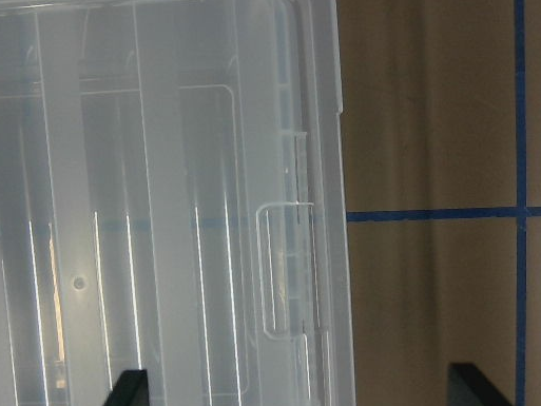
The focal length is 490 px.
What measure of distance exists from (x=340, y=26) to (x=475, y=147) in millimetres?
177

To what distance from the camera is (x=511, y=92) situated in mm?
484

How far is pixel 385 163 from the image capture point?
48.6cm

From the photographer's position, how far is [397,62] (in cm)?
47.9

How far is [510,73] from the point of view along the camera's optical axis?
48.3 centimetres

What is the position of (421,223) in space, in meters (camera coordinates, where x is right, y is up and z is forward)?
(0.149, -0.020, 0.490)

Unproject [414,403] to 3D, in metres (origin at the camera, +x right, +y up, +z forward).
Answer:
(0.147, -0.204, 0.503)

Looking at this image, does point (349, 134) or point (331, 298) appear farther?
point (349, 134)

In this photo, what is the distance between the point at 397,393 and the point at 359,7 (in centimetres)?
38.5

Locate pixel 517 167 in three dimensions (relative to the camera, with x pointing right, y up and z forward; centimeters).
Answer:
(24.3, 3.5, 48.9)

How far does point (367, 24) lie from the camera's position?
476 mm

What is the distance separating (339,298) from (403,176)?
0.211m

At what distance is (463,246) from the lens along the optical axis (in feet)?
1.617

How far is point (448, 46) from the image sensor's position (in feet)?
1.574

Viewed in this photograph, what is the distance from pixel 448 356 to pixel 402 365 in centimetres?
4.8

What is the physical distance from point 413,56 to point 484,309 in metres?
0.261

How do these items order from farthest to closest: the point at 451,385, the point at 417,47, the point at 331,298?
the point at 417,47 → the point at 331,298 → the point at 451,385

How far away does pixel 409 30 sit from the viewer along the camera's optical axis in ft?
1.567

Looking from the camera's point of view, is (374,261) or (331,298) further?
(374,261)

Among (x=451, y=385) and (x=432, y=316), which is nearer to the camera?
(x=451, y=385)

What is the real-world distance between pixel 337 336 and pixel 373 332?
0.190 meters

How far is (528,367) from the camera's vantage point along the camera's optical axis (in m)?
0.502

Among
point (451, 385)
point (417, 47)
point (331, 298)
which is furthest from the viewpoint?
point (417, 47)
